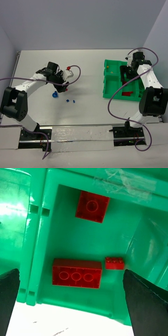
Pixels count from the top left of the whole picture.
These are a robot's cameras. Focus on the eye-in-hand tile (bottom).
How deep is the square red brick @ column 92, row 207 relative to the fingertips, in the gripper's pointing direction?
a: 0.229m
b: 0.056m
c: 0.090m
d: 0.143m
c
Sideways move to line up with the long red brick @ column 77, row 273, please.
0.005m right
Before grasping the small red brick @ column 115, row 262, should you move the gripper right?
a: No
b: Yes
b
Does the end effector need a leftward or rightward shift to align with the square red brick @ column 92, row 207?
a: right
b: left
a
How far forward is the long red brick @ column 77, row 273, measured from the fingertips along where the gripper points?
a: 0.037m
b: 0.057m
c: 0.087m
d: 0.024m
b
How far does the TCP still need to travel forward to reach the level of the small red brick @ column 115, row 262?
a: 0.038m
b: 0.067m
c: 0.118m
d: 0.022m
b
